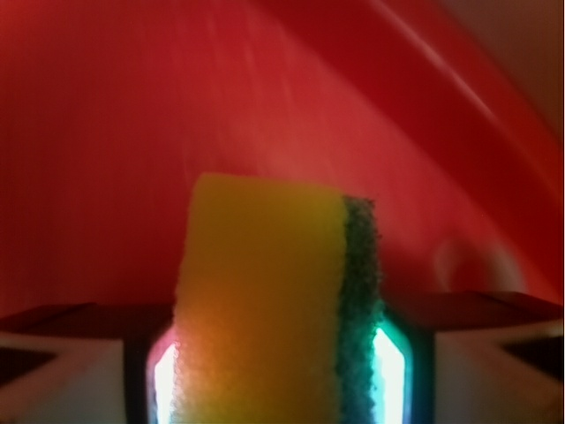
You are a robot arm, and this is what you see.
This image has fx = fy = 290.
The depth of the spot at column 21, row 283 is 7.3cm.
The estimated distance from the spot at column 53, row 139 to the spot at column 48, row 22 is 3.4cm.
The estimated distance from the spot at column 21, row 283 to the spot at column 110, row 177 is 3.8cm.
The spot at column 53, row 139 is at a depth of 7.4cm.
